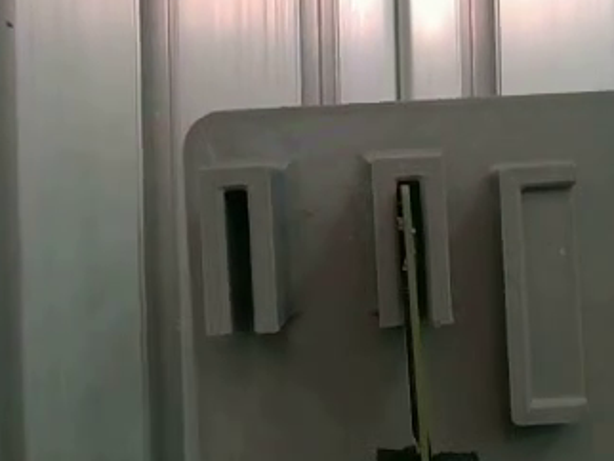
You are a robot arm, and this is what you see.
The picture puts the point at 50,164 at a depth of 19.2 centimeters.
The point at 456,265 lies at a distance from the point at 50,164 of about 10.3 centimeters.
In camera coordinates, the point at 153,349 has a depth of 19.2 centimeters.
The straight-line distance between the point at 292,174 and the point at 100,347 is 6.5 centimeters.
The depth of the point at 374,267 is 17.7 centimeters.
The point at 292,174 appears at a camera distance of 17.9 centimeters.
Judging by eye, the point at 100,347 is 19.3 centimeters from the camera.
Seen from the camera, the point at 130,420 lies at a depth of 19.3 centimeters.
